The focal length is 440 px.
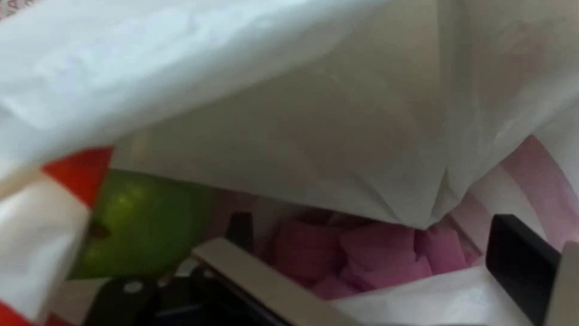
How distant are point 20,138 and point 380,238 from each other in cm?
17.2

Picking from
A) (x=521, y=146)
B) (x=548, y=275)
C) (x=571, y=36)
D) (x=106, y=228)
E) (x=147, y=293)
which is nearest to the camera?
(x=147, y=293)

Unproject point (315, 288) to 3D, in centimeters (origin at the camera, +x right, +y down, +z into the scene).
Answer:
(1.3, 6.3, 22.0)

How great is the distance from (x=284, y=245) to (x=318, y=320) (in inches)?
5.61

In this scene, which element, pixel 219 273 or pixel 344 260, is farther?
pixel 344 260

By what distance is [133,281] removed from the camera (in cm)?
10.1

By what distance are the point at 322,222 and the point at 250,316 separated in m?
0.145

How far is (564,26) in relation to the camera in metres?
0.190

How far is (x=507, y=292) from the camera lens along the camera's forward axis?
151 mm

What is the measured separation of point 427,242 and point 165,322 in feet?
0.495

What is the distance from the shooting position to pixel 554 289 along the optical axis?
0.104 m

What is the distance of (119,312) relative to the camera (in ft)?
0.301

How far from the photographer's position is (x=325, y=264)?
0.737 feet

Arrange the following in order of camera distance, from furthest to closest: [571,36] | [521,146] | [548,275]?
[521,146] → [571,36] → [548,275]

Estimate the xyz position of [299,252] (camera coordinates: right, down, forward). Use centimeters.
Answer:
(0.5, 4.6, 22.6)

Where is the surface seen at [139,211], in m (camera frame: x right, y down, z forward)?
(-0.057, 0.018, 0.167)

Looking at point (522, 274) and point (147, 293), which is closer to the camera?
point (147, 293)

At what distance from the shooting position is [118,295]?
97 millimetres

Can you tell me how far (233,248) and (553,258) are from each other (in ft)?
0.301

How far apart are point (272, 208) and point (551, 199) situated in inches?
5.97

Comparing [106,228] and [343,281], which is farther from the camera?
[343,281]

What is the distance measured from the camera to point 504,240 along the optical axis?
151 millimetres

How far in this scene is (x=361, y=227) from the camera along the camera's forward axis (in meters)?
0.228
